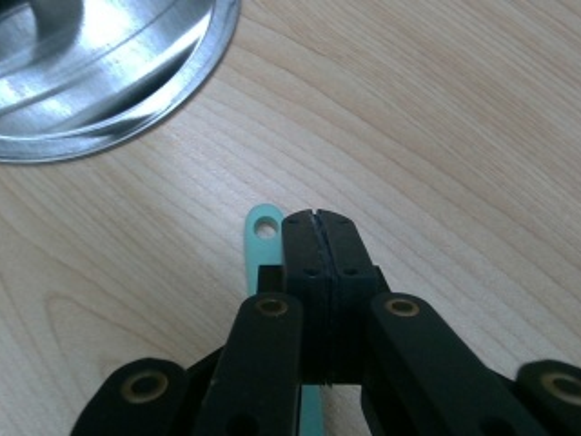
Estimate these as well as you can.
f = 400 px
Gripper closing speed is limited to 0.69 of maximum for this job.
Measure the straight-line distance from the teal handle at (262, 224) to the spot at pixel (354, 95).
~61 millimetres
In this image, is the teal handle at (262, 224) over 300 millimetres away from the camera? Reply YES or NO.
NO
Estimate the real-world distance between the spot at pixel (540, 111) and the spot at pixel (360, 100).
~68 millimetres
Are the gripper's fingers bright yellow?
No, the gripper's fingers are black.
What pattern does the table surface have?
Wood grain lines
How far does the camera sit from the spot at pixel (396, 55)?
~155 millimetres
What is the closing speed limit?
0.69 of maximum
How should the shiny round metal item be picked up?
Grip it gently by the rim, since smooth metal can slip.
